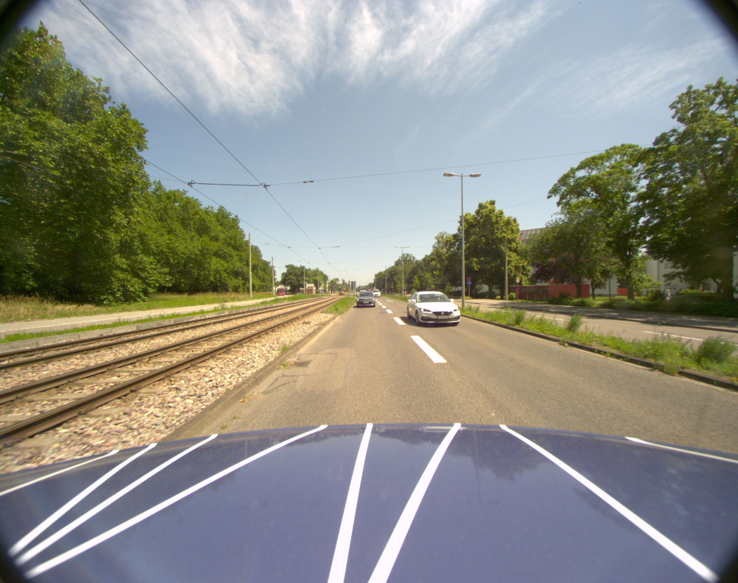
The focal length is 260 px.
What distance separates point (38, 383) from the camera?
14.6 ft

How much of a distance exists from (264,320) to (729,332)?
63.4 ft

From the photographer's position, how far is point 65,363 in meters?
5.54

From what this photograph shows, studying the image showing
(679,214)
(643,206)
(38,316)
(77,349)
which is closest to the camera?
(77,349)

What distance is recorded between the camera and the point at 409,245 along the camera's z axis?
42.9m

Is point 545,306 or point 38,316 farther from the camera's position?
point 545,306

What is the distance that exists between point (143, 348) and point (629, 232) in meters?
28.6

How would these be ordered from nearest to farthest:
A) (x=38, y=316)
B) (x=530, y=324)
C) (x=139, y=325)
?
(x=530, y=324) < (x=139, y=325) < (x=38, y=316)

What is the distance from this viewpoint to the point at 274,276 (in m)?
69.6

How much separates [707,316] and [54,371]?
25.0 meters

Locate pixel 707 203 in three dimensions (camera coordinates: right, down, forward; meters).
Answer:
(17.00, -4.56, 13.06)

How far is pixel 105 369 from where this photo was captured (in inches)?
209

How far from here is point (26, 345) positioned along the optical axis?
6.76 meters

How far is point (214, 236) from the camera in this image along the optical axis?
2282 inches

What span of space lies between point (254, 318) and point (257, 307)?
25.8 feet

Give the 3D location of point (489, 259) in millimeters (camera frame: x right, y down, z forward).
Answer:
(19773, -5788, 42994)

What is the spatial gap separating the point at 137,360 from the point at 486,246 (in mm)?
45726

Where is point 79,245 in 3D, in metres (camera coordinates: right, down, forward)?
(-21.75, -3.67, 19.40)

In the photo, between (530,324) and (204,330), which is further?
(204,330)

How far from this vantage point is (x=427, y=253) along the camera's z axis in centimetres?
7520

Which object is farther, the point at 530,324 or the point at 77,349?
the point at 530,324

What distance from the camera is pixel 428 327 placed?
1108 cm

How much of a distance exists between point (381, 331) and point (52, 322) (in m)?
14.1
